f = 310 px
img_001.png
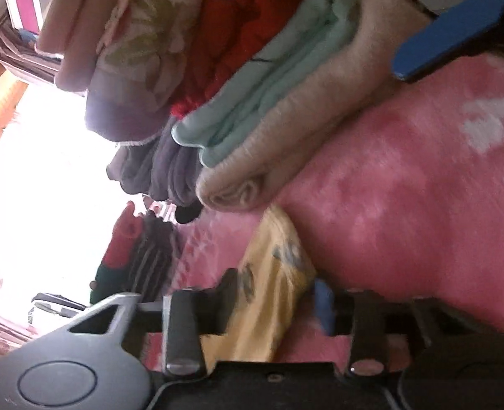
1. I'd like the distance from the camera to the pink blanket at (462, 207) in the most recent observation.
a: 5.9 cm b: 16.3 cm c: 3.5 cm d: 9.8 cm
d
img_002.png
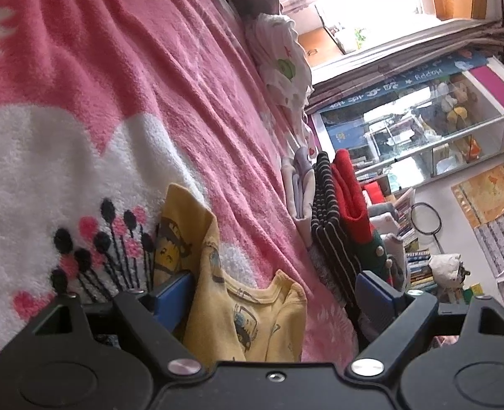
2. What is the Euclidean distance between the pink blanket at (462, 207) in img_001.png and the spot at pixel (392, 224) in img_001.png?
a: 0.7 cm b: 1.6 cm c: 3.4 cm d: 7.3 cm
c
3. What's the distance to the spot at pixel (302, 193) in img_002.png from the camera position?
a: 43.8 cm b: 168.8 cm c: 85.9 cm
a
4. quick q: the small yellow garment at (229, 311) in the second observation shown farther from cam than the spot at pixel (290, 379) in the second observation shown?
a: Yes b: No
a
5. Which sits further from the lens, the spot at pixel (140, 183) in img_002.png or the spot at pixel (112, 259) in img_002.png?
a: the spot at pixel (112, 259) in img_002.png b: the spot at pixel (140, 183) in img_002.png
b
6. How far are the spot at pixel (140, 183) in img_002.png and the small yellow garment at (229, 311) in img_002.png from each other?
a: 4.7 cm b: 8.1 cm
b
